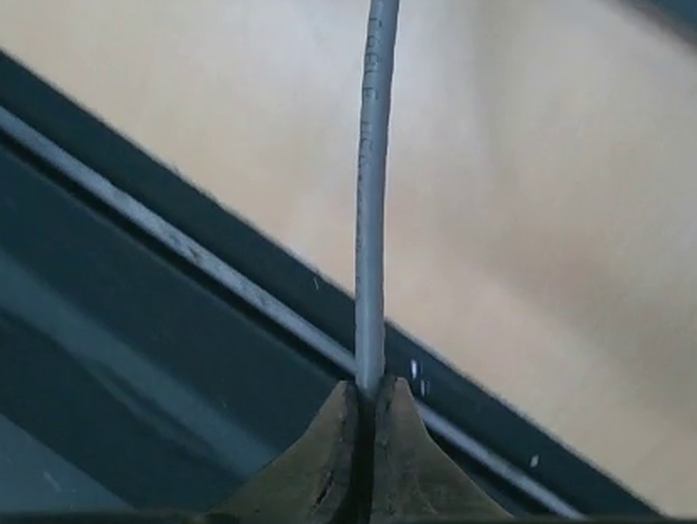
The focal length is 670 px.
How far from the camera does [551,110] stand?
0.18 meters

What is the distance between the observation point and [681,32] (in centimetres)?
16.7

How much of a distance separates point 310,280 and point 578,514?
0.13 meters

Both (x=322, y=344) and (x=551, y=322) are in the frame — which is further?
(x=322, y=344)

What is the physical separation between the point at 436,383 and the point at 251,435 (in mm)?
84

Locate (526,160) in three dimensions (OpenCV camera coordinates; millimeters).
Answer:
(52, -29, 193)

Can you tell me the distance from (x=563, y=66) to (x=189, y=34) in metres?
0.12

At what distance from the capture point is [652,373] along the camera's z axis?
0.654ft

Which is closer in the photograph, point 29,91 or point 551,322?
point 551,322

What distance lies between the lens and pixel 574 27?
17.6 centimetres

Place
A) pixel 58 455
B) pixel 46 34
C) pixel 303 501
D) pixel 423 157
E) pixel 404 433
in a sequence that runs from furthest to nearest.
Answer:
pixel 58 455, pixel 46 34, pixel 423 157, pixel 404 433, pixel 303 501

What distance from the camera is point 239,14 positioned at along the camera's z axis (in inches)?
8.27

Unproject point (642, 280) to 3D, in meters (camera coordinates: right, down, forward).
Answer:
(0.087, 0.005, 0.191)

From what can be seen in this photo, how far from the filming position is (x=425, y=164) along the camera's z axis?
0.670 ft

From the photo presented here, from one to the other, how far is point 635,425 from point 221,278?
0.15 meters

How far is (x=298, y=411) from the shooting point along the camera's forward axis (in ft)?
0.83

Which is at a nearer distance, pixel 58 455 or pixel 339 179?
pixel 339 179

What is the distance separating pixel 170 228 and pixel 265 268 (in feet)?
0.13

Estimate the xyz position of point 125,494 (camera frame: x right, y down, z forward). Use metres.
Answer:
(-0.103, 0.108, 0.309)

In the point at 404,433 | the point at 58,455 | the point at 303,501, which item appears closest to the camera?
the point at 303,501

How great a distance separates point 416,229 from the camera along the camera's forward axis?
213 millimetres

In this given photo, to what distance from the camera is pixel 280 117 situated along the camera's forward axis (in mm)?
217

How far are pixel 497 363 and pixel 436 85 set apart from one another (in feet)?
0.30
